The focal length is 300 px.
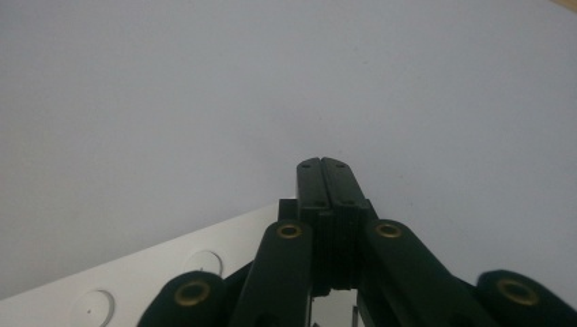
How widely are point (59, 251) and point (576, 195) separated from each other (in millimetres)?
280

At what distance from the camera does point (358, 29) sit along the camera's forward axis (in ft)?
0.74

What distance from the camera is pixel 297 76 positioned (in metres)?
0.20

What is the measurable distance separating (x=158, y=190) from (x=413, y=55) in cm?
19.4

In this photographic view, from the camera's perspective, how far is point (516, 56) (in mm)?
215

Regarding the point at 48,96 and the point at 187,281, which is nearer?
the point at 187,281

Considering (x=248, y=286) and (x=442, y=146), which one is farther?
(x=442, y=146)

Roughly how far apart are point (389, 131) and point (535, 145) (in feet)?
0.29

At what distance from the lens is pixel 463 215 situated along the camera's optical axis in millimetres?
159

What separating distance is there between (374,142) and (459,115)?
0.06 m

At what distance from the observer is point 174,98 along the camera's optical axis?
0.19m

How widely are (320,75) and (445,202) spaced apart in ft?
0.37

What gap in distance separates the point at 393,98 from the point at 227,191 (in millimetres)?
123

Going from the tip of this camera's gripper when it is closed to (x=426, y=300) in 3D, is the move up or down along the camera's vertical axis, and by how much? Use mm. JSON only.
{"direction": "down", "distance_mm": 16}

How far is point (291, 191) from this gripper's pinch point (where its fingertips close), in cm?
5.3

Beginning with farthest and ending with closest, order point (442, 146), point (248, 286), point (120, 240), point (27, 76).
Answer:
point (27, 76)
point (442, 146)
point (120, 240)
point (248, 286)

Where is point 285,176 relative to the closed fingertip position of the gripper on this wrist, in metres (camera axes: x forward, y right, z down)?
(0.057, -0.010, 0.001)

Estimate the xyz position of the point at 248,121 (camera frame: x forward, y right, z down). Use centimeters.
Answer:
(18.6, -2.5, -2.6)

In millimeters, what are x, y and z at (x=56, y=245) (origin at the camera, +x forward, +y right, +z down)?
(150, -118, 42)

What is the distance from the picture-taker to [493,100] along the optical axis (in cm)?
19.6

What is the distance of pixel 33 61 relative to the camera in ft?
0.69

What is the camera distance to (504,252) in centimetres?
15.1

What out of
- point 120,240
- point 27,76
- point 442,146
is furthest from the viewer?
point 27,76

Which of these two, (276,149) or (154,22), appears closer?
(276,149)

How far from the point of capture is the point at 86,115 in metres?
0.19

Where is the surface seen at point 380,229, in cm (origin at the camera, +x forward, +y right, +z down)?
(6.8, 2.1, 1.5)

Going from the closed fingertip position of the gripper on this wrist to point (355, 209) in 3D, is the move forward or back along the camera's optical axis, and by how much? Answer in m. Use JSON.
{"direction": "back", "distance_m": 0.041}
